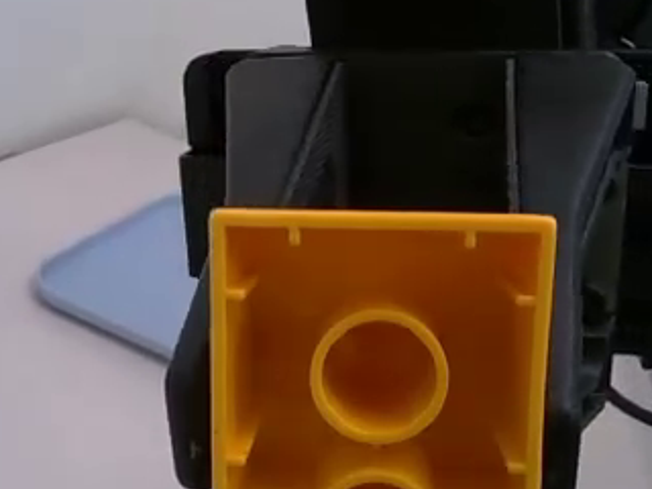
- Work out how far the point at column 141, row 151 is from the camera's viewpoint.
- Approximately 90.8 centimetres
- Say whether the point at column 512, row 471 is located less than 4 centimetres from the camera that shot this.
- No
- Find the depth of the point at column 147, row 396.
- Approximately 51.5 centimetres
